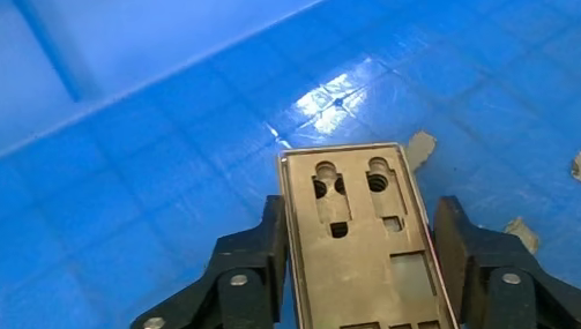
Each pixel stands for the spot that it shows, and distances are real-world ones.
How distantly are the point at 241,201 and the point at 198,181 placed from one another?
0.024m

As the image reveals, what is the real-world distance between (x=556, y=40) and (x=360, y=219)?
0.583 ft

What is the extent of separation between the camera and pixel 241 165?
229 mm

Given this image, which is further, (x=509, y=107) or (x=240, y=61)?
(x=240, y=61)

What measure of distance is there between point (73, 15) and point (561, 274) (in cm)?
22.6

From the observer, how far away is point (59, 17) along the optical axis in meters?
0.224

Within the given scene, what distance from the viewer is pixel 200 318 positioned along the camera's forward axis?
11.1 centimetres

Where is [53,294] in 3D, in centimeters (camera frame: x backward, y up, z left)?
(-19.7, -5.1, 9.1)

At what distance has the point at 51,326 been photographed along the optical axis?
0.618ft

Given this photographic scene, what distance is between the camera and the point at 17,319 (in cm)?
19.1

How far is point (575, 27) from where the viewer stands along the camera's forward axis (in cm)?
27.0

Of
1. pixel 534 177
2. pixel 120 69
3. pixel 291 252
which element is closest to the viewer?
pixel 291 252

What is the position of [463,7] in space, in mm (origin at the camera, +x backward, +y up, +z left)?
(-289, 90, -100)

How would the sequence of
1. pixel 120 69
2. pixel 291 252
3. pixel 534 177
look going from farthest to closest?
pixel 120 69, pixel 534 177, pixel 291 252

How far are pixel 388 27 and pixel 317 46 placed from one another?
0.043 m

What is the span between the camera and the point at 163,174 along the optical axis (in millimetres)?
230

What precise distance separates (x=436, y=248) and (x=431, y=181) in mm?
64

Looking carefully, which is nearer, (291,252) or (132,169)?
(291,252)

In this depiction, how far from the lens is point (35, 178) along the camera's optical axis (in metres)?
0.237

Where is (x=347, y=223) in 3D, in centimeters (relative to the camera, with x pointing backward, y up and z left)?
(-16.3, -1.9, -1.9)

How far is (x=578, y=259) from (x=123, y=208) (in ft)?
0.611

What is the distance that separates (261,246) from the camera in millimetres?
134

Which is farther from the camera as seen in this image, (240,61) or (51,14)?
(240,61)
